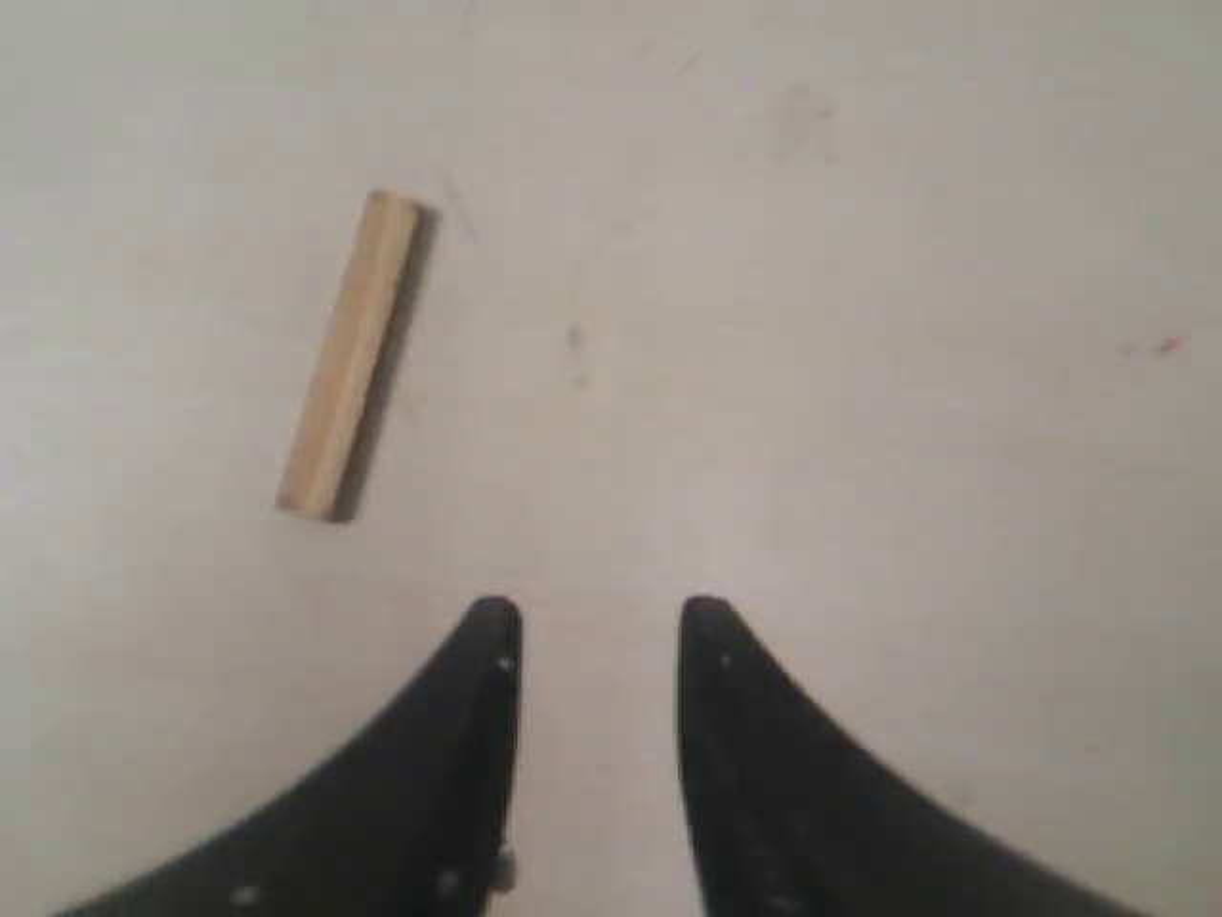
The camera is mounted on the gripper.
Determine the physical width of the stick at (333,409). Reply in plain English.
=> Around 1.7 centimeters across.
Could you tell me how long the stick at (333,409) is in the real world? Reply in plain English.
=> I'd guess 10.5 centimeters.
